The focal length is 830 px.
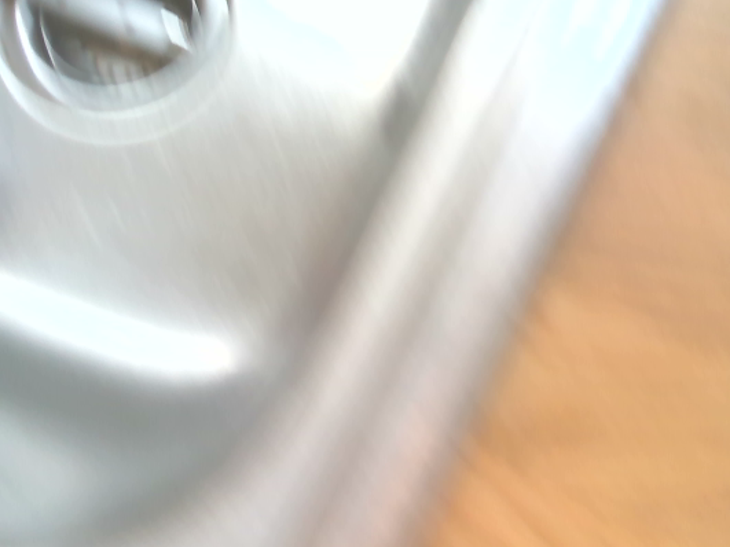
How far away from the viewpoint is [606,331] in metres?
0.209

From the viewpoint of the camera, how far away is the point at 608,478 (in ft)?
0.691

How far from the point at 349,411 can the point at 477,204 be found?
2.48 inches

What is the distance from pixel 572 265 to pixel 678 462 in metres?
0.055

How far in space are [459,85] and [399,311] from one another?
2.38 inches

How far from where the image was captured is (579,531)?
212mm

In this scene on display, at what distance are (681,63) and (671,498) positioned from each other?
4.34 inches

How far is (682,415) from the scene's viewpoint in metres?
0.208

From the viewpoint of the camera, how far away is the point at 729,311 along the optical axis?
0.681ft

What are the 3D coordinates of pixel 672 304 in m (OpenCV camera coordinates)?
(0.078, 0.008, 0.209)

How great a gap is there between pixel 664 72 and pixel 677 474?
10.2 cm

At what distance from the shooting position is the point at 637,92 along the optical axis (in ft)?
0.690

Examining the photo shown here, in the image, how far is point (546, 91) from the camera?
0.212m

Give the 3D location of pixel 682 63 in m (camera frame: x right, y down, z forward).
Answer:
(0.081, -0.054, 0.211)

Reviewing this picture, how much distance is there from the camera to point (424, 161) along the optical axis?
8.44 inches

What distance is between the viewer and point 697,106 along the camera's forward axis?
0.210 metres

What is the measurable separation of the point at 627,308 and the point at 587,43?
6.8cm

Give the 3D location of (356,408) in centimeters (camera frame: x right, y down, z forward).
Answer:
(-0.2, 3.5, 21.6)
